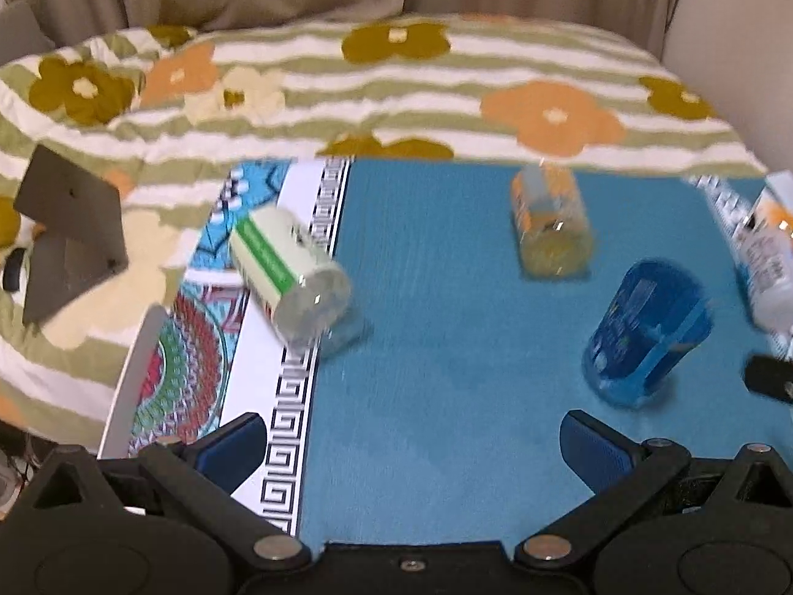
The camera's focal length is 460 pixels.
**Question:** Explaining to a person looking back at the camera: is the orange-labelled bottle at x=551, y=221 on their right or left relative to the green-labelled bottle at x=294, y=282?
**Answer:** left

**Question:** Which image half, left or right, should the arm drop a lid in so it shares a side with the orange-labelled bottle at x=551, y=221?
**Answer:** right

